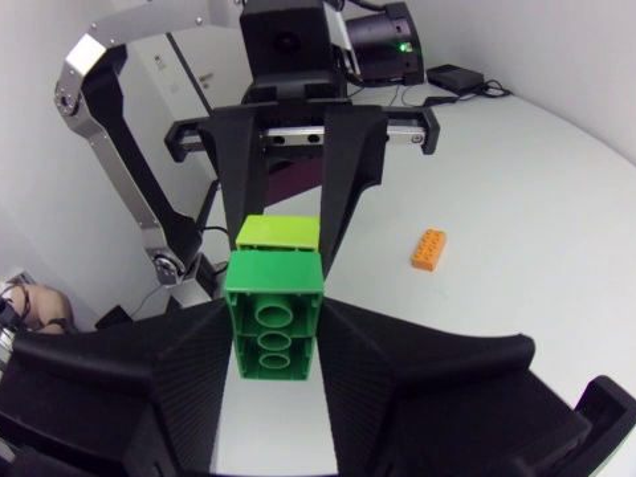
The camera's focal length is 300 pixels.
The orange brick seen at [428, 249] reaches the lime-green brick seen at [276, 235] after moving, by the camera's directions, 217 mm left, 34 mm up and 277 mm back.
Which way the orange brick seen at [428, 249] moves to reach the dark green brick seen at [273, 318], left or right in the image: left.
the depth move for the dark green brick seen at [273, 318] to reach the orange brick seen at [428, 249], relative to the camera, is farther
